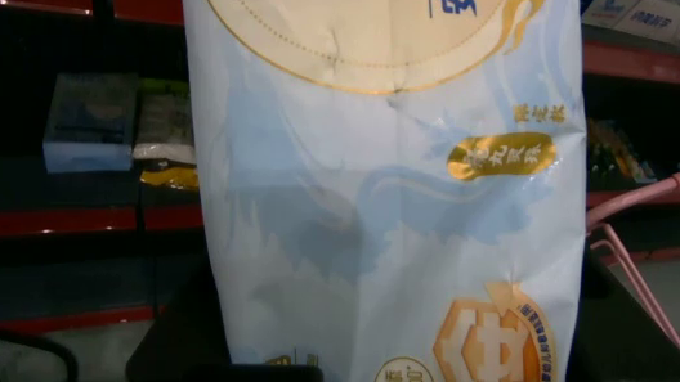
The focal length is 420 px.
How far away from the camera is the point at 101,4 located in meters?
0.351

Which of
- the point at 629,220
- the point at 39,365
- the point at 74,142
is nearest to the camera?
the point at 74,142

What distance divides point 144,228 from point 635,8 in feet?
2.622

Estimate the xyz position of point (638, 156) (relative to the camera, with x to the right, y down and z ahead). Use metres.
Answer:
(0.806, -0.093, 1.107)

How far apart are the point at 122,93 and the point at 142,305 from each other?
51.9 cm

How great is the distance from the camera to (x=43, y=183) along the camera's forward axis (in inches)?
25.84

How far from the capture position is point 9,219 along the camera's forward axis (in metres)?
0.635

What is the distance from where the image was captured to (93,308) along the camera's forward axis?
0.968 meters

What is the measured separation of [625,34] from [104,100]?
2.656 ft

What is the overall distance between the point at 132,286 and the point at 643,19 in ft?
3.654

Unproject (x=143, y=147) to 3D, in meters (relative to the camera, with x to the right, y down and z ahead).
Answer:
(-0.317, -0.070, 0.681)

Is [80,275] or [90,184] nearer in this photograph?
[90,184]

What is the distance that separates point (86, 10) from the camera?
35.0 cm

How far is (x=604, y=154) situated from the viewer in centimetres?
107.4

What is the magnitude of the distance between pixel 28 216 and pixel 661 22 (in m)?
0.960

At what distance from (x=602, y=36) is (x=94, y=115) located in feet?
2.526

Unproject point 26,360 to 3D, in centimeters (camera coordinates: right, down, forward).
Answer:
(-69.3, 37.6, 94.1)

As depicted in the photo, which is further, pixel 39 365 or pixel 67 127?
pixel 39 365

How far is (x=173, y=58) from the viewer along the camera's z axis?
0.797m

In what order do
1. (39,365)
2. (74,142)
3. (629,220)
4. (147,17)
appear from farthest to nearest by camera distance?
(629,220), (39,365), (74,142), (147,17)

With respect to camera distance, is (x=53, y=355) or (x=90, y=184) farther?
(x=53, y=355)

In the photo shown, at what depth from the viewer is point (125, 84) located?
29.22 inches

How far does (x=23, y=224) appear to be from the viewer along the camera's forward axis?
0.646m
